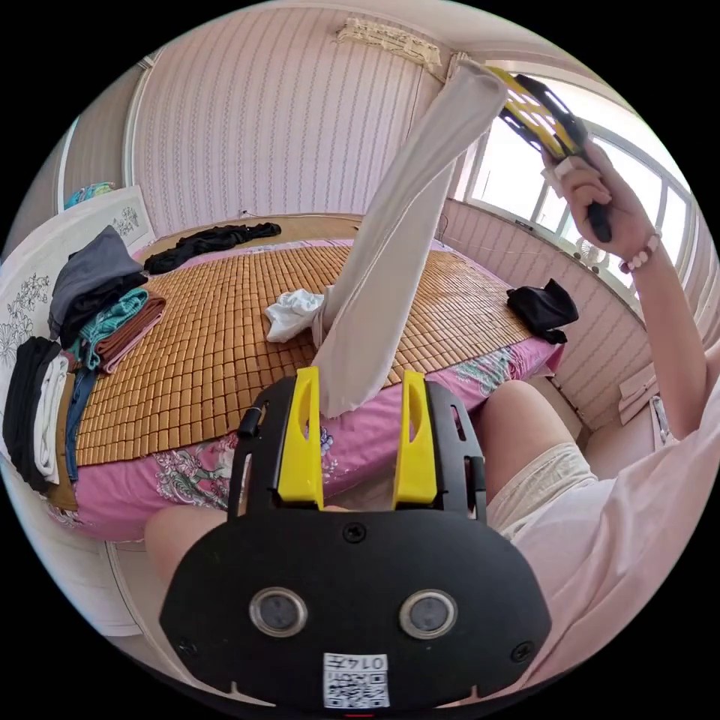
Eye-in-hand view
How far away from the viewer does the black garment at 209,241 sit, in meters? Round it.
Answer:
From the lens, the black garment at 209,241 is about 0.84m away.
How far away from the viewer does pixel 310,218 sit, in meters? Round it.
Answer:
From the lens, pixel 310,218 is about 1.47m away.
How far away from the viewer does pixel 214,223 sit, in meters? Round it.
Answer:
From the lens, pixel 214,223 is about 1.33m away.
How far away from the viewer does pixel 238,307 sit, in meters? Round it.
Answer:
From the lens, pixel 238,307 is about 0.54m away.
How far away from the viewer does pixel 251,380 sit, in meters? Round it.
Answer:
From the lens, pixel 251,380 is about 0.38m away.
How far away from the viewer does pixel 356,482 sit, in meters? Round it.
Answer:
From the lens, pixel 356,482 is about 0.36m away.
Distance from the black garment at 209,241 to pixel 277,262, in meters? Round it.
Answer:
distance from pixel 277,262 to the black garment at 209,241 is roughly 0.53m
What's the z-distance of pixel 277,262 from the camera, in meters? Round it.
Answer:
Seen from the camera, pixel 277,262 lies at a depth of 0.78m.
